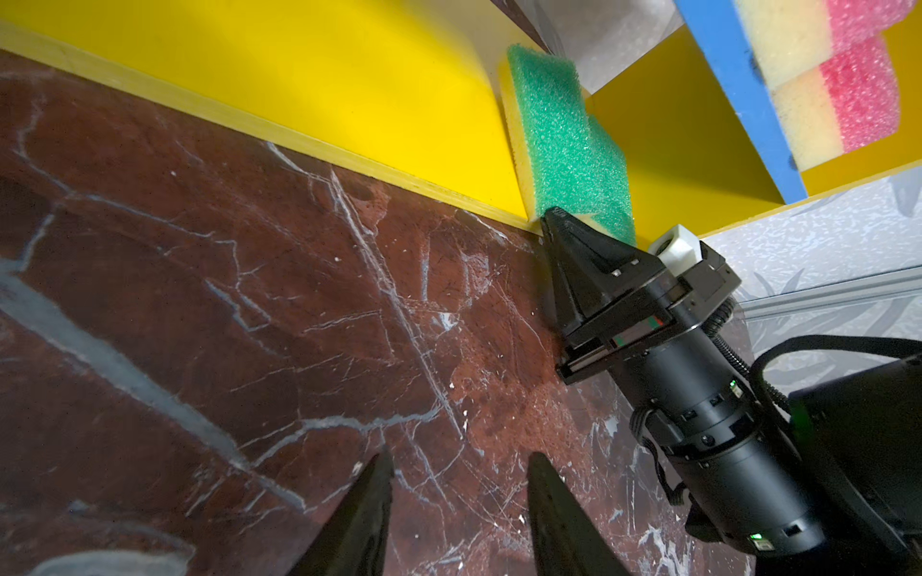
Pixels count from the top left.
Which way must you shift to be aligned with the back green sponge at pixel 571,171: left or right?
The answer is right.

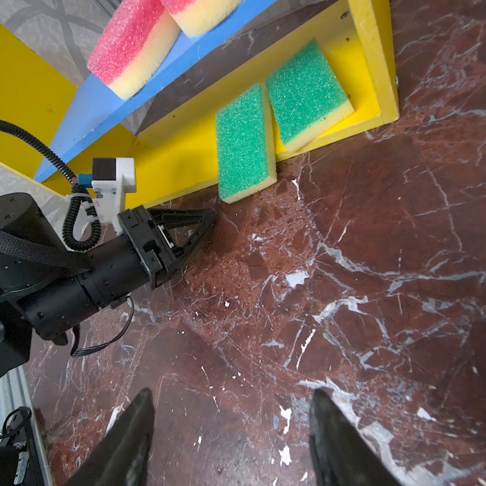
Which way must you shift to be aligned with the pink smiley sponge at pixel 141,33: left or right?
The answer is left.

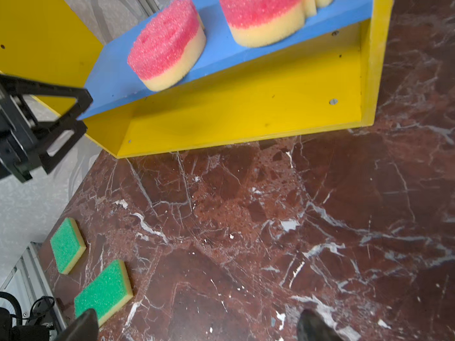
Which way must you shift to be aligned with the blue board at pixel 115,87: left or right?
The answer is left.

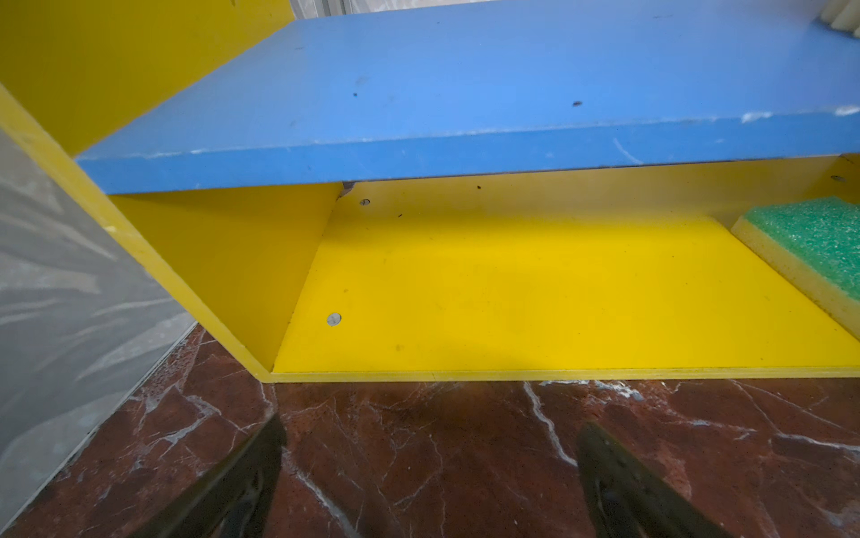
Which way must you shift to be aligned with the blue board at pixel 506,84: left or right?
The answer is right.

